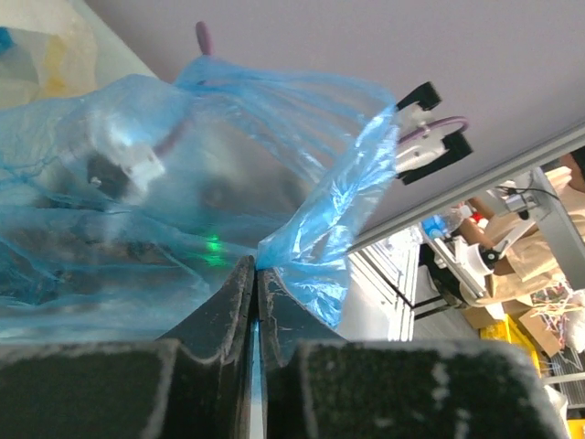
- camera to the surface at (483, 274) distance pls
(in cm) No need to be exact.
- Roughly 140 cm.
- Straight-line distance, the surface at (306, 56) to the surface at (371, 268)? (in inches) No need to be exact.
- Roughly 22 in.
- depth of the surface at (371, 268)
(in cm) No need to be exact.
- Roughly 103 cm.
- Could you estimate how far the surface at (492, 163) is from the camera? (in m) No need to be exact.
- Roughly 0.75 m.
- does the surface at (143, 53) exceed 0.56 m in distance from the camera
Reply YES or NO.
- YES.
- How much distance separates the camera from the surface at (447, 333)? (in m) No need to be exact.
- Roughly 2.97 m.
